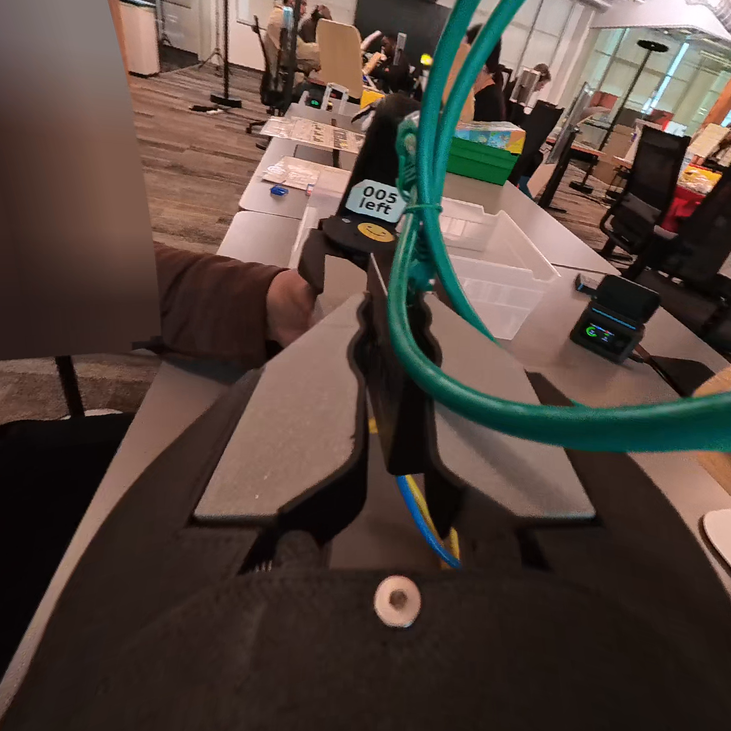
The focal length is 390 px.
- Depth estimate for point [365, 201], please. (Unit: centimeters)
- 26.3 cm
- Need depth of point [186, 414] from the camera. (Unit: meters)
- 0.312 m
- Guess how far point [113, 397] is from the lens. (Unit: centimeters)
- 124.3 cm
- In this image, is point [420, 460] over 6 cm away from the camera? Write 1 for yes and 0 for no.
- 1
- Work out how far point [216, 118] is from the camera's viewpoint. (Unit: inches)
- 162.0 in
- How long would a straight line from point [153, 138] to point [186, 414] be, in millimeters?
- 3824 mm
